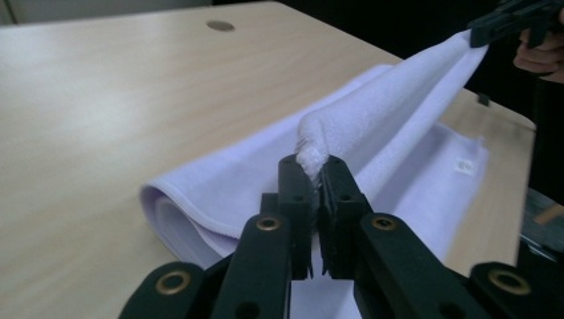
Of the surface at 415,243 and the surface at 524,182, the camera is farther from the surface at 524,182.
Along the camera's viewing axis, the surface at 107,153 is 10 in out.
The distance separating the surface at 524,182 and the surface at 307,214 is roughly 16 in.
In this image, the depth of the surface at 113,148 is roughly 10 in.
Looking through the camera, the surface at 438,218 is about 11 in away.
